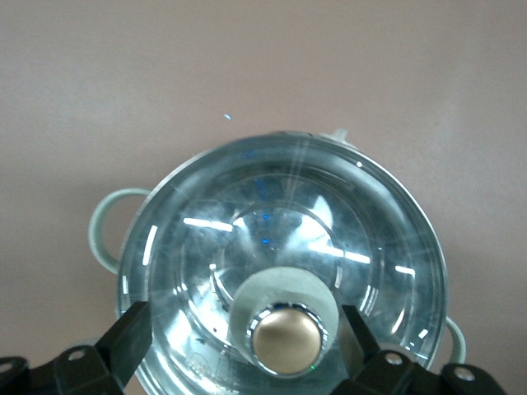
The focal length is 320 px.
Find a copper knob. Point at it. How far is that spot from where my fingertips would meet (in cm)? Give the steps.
Where the fingertips would meet: at (246, 321), depth ~ 16.4 cm
Copper knob: at (286, 337), depth ~ 16.2 cm
Forward = object depth - fingertip depth = 16.2 - 16.4 = -0.2 cm
Right of the fingertips ~ 2.1 cm
Down from the fingertips ~ 0.8 cm
Distance = sqrt(forward**2 + right**2 + down**2) = sqrt((-0.2)**2 + 2.1**2 + 0.8**2) = 2.3 cm
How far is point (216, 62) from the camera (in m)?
0.353
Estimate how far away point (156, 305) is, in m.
0.226
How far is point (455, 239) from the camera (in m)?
0.366
